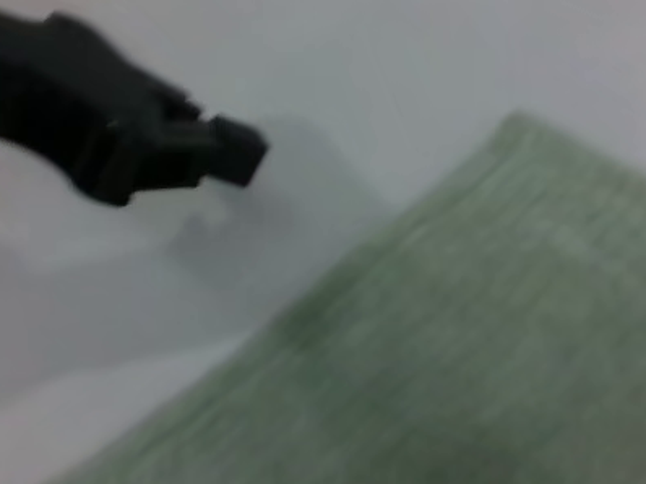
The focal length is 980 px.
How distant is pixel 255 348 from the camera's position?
0.40m

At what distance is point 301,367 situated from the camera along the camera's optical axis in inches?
15.20

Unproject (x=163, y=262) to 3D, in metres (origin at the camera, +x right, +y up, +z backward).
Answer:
(-0.070, -0.009, -0.433)

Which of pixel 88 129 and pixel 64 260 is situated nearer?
pixel 88 129

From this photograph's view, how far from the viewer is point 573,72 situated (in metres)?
0.47

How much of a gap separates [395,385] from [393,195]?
9.9 centimetres

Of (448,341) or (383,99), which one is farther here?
(383,99)

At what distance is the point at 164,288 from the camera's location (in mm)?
423

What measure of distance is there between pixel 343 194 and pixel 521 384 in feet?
0.41

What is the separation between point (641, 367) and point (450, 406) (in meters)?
0.07

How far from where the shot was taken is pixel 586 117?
1.486ft

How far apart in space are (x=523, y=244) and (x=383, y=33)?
0.529ft

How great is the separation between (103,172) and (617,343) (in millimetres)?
200

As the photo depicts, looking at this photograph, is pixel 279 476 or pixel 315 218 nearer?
pixel 279 476

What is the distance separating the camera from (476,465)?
350mm

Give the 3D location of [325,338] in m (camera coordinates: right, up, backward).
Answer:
(0.001, -0.039, -0.394)

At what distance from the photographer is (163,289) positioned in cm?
42.3

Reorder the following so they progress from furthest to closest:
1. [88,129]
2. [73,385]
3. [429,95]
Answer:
[429,95], [73,385], [88,129]

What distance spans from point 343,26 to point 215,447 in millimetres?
251

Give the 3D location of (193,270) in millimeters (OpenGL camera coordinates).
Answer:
(-56, -12, -427)

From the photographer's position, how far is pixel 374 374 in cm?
38.0

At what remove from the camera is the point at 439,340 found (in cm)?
38.6

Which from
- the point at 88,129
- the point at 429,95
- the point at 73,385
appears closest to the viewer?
the point at 88,129
